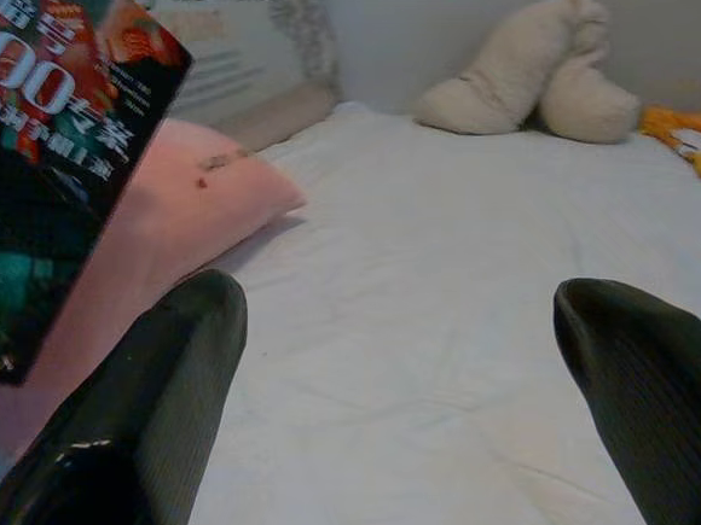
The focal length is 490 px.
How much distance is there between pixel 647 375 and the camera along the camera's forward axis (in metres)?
0.07

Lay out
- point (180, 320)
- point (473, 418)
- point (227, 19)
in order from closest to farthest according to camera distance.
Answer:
point (180, 320)
point (473, 418)
point (227, 19)

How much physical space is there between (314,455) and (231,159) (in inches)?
12.20

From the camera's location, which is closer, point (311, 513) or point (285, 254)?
point (311, 513)

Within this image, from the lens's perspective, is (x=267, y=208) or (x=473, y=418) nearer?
(x=473, y=418)

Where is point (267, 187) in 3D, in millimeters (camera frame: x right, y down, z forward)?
(-89, -80, 528)

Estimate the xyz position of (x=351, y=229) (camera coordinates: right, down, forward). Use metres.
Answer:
(0.001, -0.039, 0.590)

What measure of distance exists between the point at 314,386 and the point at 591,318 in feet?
0.92

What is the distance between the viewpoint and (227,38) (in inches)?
33.09

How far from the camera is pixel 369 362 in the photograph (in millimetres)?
376

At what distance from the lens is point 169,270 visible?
0.40 m

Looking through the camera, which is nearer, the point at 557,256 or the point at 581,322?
the point at 581,322

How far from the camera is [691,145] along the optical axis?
0.95m

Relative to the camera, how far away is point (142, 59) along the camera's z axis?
26.7cm

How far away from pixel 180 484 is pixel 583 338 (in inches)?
2.85

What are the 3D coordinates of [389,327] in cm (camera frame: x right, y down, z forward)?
(3.4, 5.6, 41.8)

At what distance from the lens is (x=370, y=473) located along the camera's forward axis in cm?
28.8

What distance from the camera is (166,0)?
69.8 centimetres

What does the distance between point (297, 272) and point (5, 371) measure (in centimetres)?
27.4

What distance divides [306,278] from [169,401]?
421mm

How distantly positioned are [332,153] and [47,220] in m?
0.65

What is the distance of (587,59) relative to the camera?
101.1cm

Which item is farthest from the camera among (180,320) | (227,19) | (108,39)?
(227,19)
